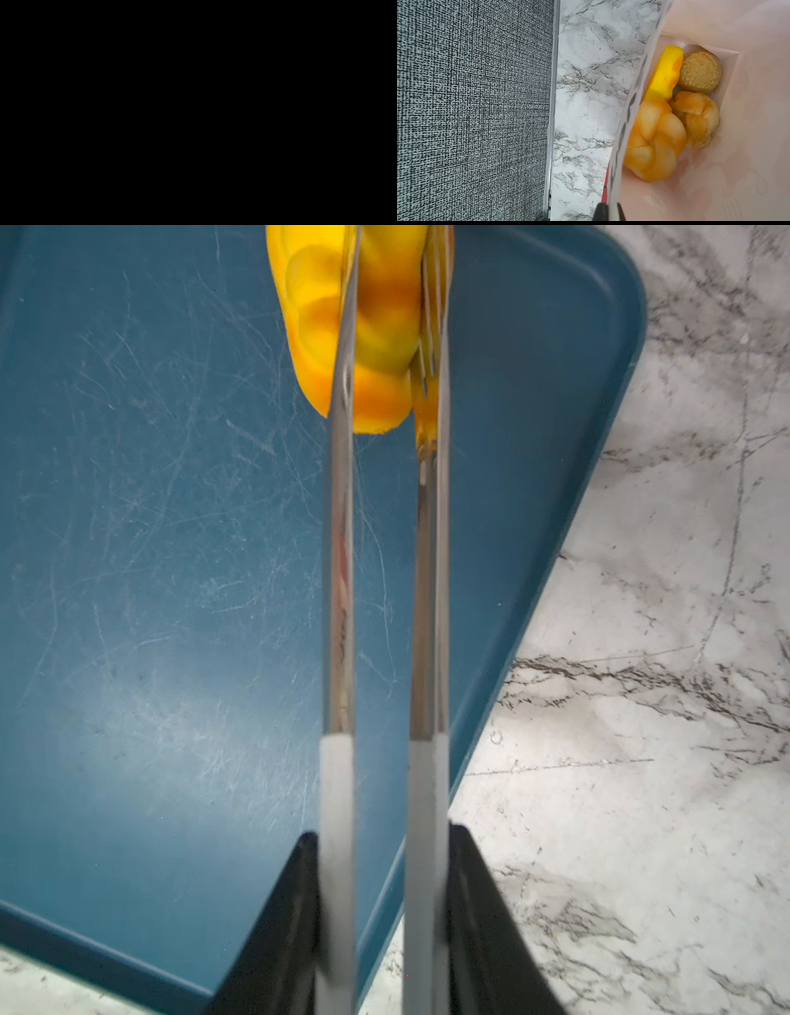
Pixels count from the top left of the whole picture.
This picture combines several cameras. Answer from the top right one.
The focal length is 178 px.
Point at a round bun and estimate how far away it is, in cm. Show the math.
Pixel: (701, 72)
Opposite edges: (681, 67), (721, 75)
Span in the image = sqrt((721 - 681)^2 + (75 - 67)^2) = 41 px
True span ≈ 4.7 cm
Depth = focal length * true span / span in the image = 178 * 4.7 / 41 = 20.4 cm
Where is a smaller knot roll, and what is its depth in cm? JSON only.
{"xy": [695, 118], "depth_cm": 19.8}
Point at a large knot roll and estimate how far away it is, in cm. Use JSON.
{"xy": [653, 141], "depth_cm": 18.7}
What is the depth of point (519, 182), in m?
0.419
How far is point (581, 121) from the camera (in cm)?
38.0
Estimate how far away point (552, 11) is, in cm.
47.1
